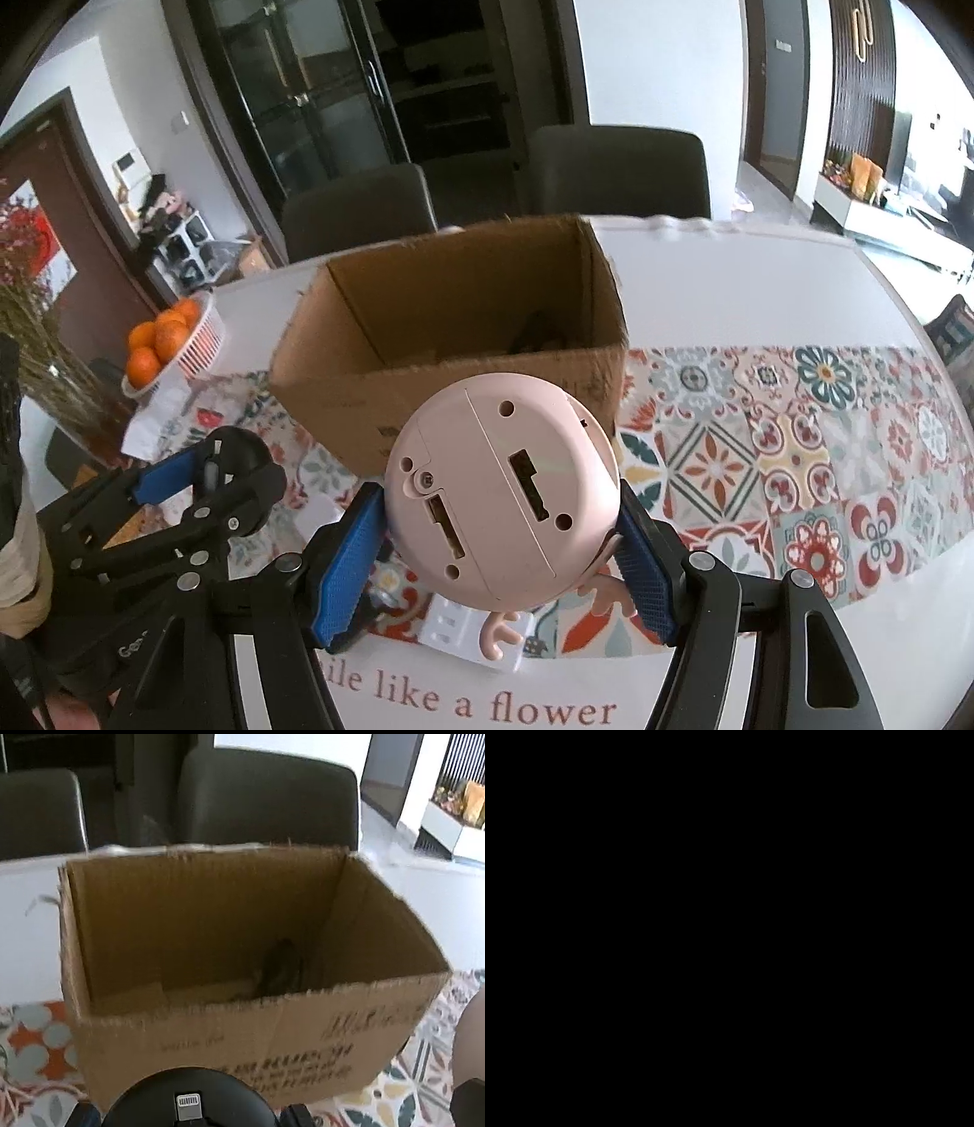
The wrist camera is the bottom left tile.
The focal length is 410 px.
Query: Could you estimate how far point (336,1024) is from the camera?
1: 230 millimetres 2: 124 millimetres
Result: 1
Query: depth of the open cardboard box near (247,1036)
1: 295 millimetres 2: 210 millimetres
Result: 2
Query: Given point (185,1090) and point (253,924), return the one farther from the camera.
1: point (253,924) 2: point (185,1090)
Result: 1
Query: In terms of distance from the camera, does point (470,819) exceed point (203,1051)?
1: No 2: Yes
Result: 2
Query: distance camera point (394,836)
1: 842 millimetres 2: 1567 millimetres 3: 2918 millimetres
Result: 3
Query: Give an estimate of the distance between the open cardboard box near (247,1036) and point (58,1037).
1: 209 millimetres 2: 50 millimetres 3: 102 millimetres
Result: 1
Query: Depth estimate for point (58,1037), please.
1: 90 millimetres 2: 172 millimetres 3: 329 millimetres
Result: 3
